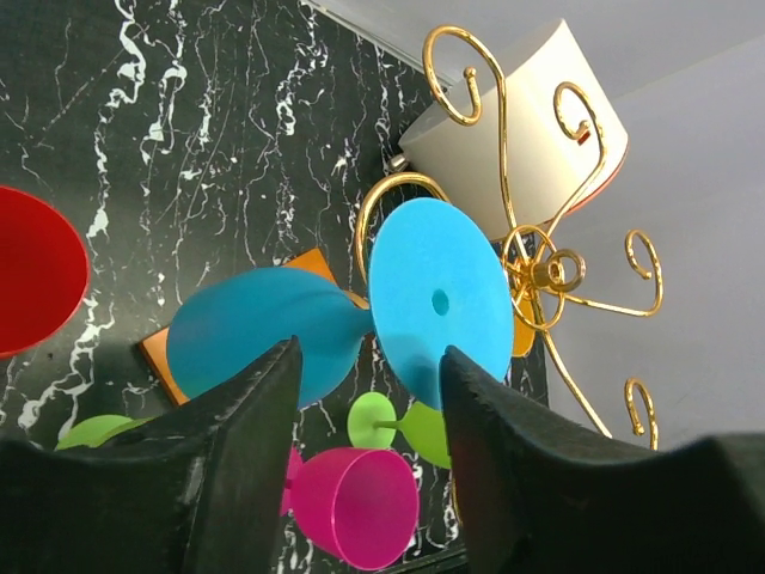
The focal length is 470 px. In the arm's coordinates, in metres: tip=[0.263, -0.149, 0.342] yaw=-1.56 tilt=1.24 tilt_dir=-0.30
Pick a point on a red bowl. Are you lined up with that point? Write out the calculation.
Red bowl: at (43, 256)
Going straight down, the gripper lands at: (368, 349)
Offset right in the image: about -0.072 m
Offset up in the image: about 0.067 m
Image right, in the arm's axes = (cos(yaw), sin(yaw)) = (cos(-1.56), sin(-1.56)) = (0.011, -1.000)
Image up, in the arm's axes = (-sin(yaw), cos(yaw)) = (1.000, 0.011)
Move = offset right * image right + offset up * image up = -0.072 * (0.011, -1.000) + 0.067 * (1.000, 0.011) = (0.066, 0.073) m
Goal = tip + move = (0.263, -0.149) + (0.066, 0.073) = (0.329, -0.076) m
Distance to move = sqrt(0.066^2 + 0.073^2) = 0.098 m
Lined up (within 0.02 m)? 0.098 >= 0.02, so no
